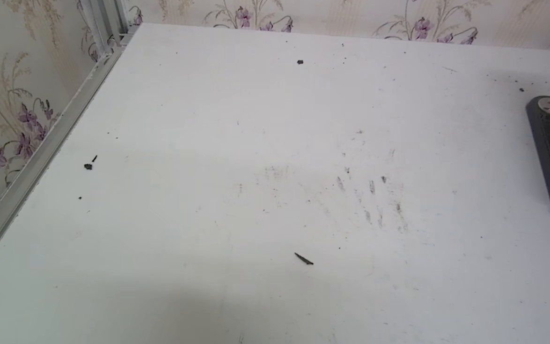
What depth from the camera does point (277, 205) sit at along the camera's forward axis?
0.25 m

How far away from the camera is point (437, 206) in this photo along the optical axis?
0.26 metres

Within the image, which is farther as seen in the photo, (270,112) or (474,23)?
(474,23)

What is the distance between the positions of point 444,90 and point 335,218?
0.21 meters

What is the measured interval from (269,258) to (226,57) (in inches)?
9.96

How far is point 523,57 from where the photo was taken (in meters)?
0.42

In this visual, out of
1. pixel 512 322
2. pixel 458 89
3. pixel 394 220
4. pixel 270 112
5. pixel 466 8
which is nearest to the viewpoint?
pixel 512 322

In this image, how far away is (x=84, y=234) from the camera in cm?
21.5

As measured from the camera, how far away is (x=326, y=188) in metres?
0.26

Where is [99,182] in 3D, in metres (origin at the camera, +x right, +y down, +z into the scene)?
(-0.148, 0.008, 0.248)

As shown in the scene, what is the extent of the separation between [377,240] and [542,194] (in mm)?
144

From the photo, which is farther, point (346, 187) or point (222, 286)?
point (346, 187)

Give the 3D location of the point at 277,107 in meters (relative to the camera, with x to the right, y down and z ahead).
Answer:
(0.000, -0.060, 0.329)

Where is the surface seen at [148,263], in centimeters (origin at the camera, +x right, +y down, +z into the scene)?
(-8.9, 6.0, 20.6)

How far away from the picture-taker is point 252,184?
0.26 m

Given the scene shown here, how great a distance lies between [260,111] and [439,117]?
0.17 meters

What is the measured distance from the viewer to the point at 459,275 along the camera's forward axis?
0.736ft

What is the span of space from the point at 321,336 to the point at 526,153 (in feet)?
0.81

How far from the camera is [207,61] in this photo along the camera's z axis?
1.229 feet

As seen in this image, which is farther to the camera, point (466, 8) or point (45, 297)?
point (466, 8)

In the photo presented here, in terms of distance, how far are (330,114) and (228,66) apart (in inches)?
5.19

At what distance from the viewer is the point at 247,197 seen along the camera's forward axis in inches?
9.89

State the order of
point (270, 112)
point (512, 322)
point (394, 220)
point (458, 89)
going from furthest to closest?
point (458, 89) > point (270, 112) > point (394, 220) > point (512, 322)
